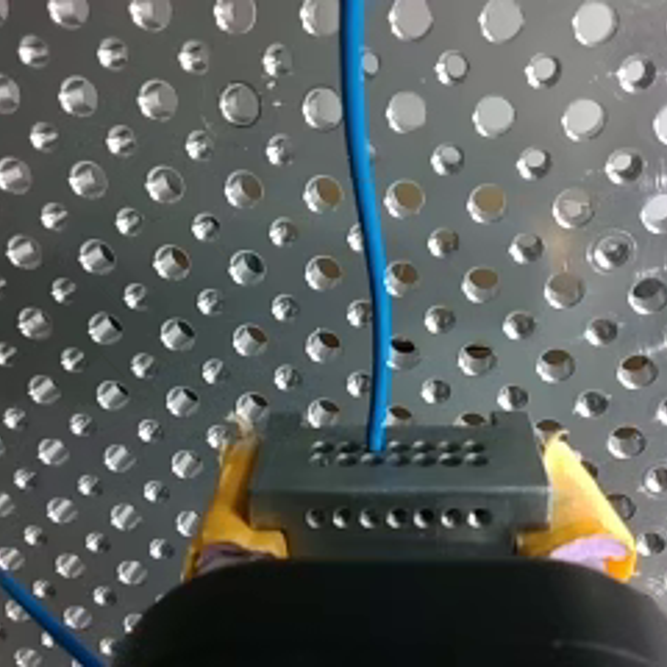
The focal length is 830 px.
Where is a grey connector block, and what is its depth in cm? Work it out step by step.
Position in the image: (434, 498)
Endpoints: (251, 487), (548, 484)
Apparent span = √((548 − 251)² + (487 − 484)²) = 297 px
Actual span ≈ 4.0 cm
Depth = focal length × actual span / apparent span = 830 × 4.0 / 297 = 11.2 cm
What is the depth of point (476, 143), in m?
0.195
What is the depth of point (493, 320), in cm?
21.1
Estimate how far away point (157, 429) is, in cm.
24.2
